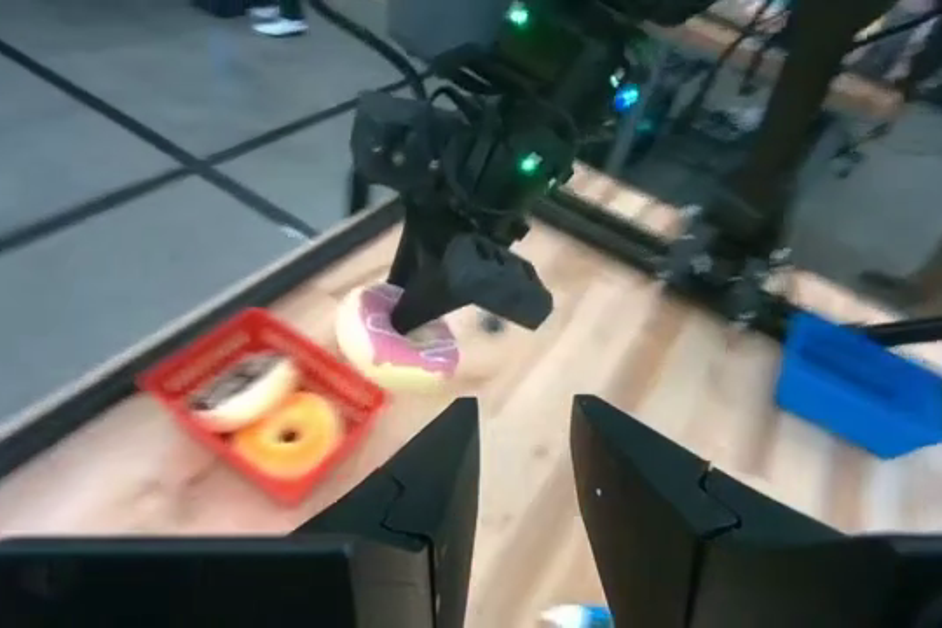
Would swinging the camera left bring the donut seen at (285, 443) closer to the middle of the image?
yes
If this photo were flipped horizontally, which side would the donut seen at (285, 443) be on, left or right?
right
